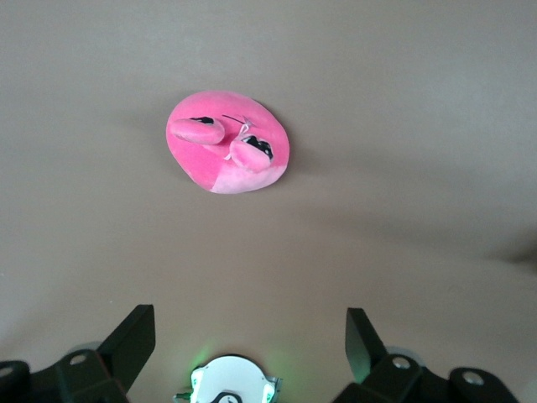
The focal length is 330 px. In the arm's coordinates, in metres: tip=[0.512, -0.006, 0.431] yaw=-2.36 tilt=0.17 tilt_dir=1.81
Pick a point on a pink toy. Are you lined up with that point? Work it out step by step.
Pink toy: pixel (230, 144)
Where the gripper would land: (286, 184)
Offset right in the picture ≈ -0.061 m
Offset up in the picture ≈ 0.078 m
Picture right, in the arm's axes = (cos(yaw), sin(yaw)) = (cos(-2.36), sin(-2.36)) = (-0.710, -0.704)
Picture up, in the arm's axes = (-sin(yaw), cos(yaw)) = (0.704, -0.710)
Move = offset right × picture right + offset up × picture up = -0.061 × (-0.710, -0.704) + 0.078 × (0.704, -0.710) = (0.098, -0.012) m
New position = tip + move = (0.512, -0.006) + (0.098, -0.012) = (0.610, -0.018) m
Distance to move = √(0.098² + (-0.012)²) = 0.099 m
Lined up (within 0.02 m)? 0.099 ≥ 0.02, so no
